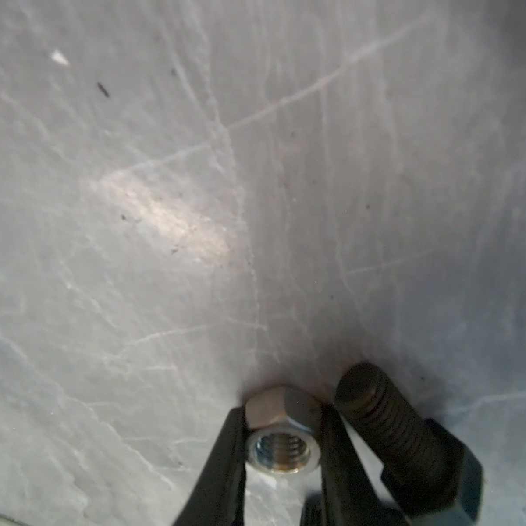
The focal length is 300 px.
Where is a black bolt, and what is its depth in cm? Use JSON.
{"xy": [411, 452], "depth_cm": 7.5}
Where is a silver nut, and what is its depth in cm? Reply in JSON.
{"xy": [282, 411], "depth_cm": 8.5}
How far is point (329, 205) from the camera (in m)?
0.068
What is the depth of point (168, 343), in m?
0.090
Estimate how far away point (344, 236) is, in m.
0.070
